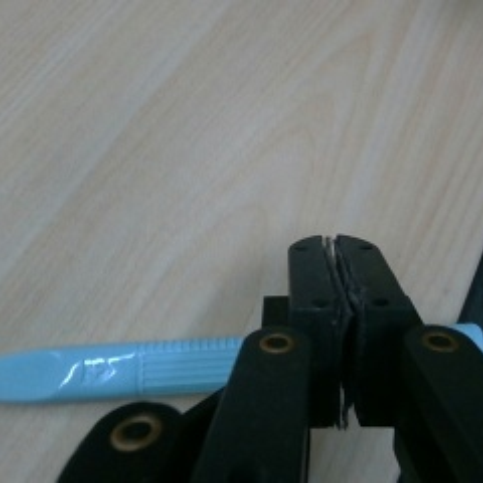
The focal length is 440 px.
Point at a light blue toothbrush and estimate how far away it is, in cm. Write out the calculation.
Pixel: (71, 369)
Endpoints: (54, 349), (58, 401)
Span in pixels = sqrt((58 - 54)^2 + (401 - 349)^2) = 52 px
Actual span ≈ 1.2 cm
Depth = focal length * actual span / span in pixels = 440 * 1.2 / 52 = 10.2 cm
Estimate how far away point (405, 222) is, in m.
0.124
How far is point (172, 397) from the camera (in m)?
0.095
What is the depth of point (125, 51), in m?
0.138
